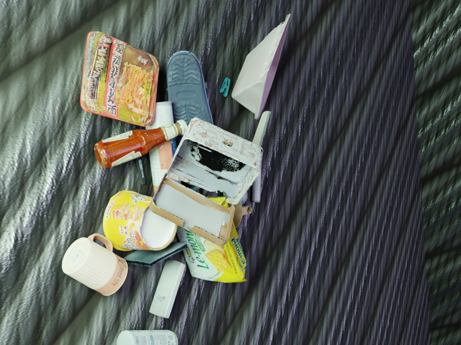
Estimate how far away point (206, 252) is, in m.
1.062
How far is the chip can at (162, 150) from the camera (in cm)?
102.9
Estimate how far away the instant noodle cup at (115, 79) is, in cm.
92.3
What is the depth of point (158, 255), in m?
0.989
